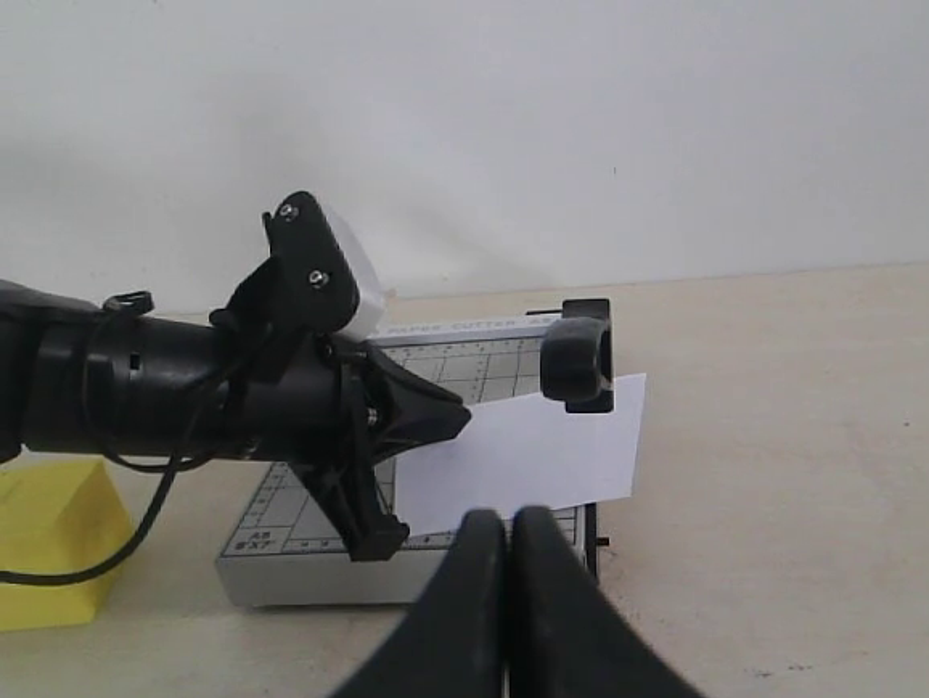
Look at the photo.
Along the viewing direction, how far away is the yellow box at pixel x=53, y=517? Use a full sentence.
The range from the camera to the yellow box at pixel x=53, y=517 is 38.8 cm.
